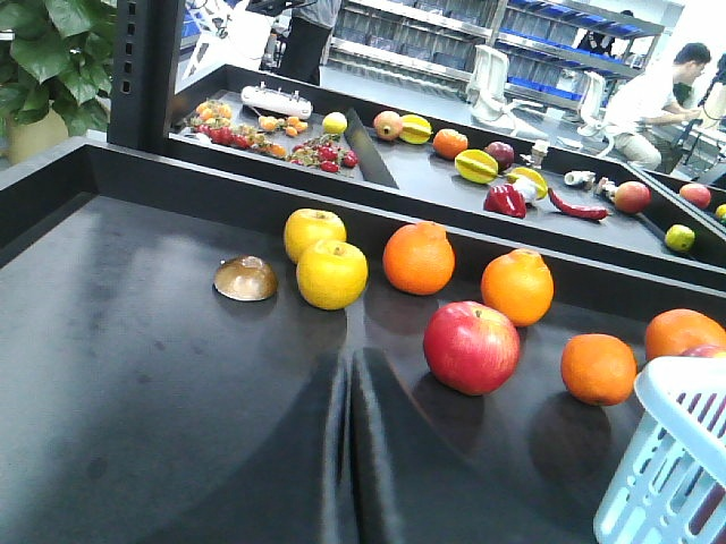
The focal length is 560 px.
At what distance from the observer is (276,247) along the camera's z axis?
30.23 inches

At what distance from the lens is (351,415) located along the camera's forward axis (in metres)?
0.107

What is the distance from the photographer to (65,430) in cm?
41.9

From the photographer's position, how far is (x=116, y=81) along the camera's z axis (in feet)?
2.560

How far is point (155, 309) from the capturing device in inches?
22.71

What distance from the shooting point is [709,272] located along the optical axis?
95.4 centimetres

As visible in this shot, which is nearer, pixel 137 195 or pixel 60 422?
pixel 60 422

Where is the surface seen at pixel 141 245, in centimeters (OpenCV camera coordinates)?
(-24.4, -0.5, 68.5)

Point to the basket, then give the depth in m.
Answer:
[670, 453], 0.369 m

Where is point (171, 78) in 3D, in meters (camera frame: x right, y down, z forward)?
(-0.245, -0.245, 0.810)

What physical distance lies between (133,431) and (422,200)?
1.999ft

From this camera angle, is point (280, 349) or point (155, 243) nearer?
point (280, 349)

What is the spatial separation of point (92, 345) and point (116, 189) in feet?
1.083

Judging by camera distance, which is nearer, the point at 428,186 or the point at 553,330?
the point at 553,330

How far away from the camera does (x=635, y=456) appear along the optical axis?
15.62 inches

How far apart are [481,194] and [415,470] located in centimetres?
127.0

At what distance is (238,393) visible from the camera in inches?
19.49

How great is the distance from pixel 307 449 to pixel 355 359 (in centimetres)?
4.1
